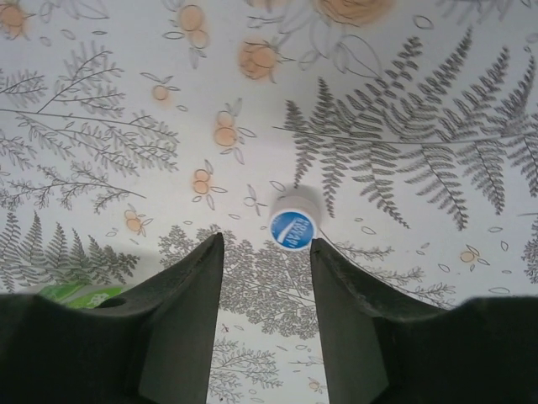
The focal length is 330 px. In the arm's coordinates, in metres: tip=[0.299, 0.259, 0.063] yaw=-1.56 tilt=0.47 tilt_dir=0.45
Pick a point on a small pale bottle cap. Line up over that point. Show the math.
Small pale bottle cap: pixel (294, 220)
Going straight down, the gripper lands at: (283, 203)
Gap right in the picture ≈ 0.007 m
Gap up in the picture ≈ -0.008 m
Picture right, in the arm's axes = (cos(yaw), sin(yaw)) = (cos(-1.56), sin(-1.56)) = (0.011, -1.000)
Picture up, in the arm's axes = (-sin(yaw), cos(yaw)) = (1.000, 0.011)
Move = gap right × picture right + gap up × picture up = 0.007 × (0.011, -1.000) + (-0.008) × (1.000, 0.011) = (-0.008, -0.007) m
Goal = tip + move = (0.299, 0.259) + (-0.008, -0.007) = (0.291, 0.252) m
Distance to move = √((-0.008)² + (-0.007)²) = 0.011 m
Lined up already (within 0.02 m)? 0.011 < 0.02, so yes
